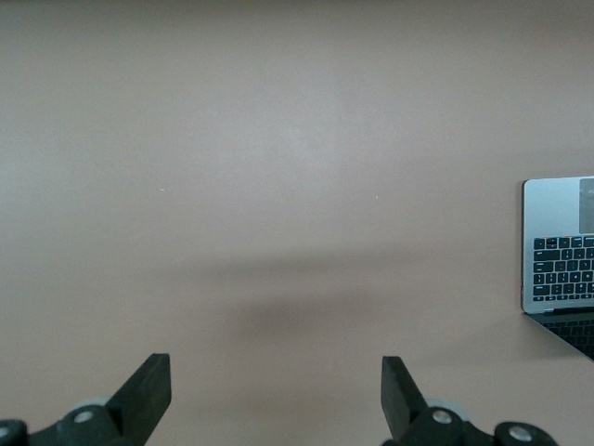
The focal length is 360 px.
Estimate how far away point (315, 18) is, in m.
0.523
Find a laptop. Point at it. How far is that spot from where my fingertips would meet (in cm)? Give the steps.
Where the fingertips would meet: pixel (277, 363), depth ≈ 16.4 cm
Laptop: pixel (558, 216), depth ≈ 54.7 cm
Forward = object depth - fingertip depth = 54.7 - 16.4 = 38.3 cm
Right of the fingertips ≈ 40.7 cm
Down from the fingertips ≈ -7.9 cm
Distance = √(forward² + right² + down²) = √(38.3² + 40.7² + (-7.9)²) = 56.4 cm
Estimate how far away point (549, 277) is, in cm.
55.7
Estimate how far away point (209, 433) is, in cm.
58.7
